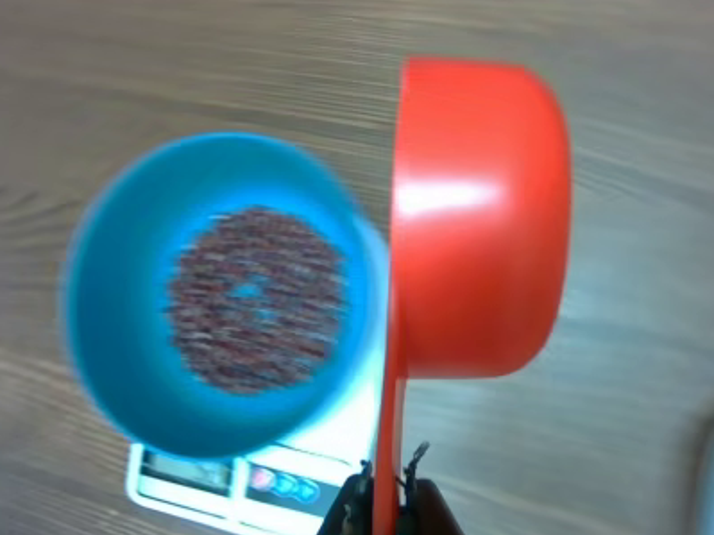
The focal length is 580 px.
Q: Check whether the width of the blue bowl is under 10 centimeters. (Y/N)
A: N.
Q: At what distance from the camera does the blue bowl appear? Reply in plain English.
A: About 32.6 centimeters from the camera.
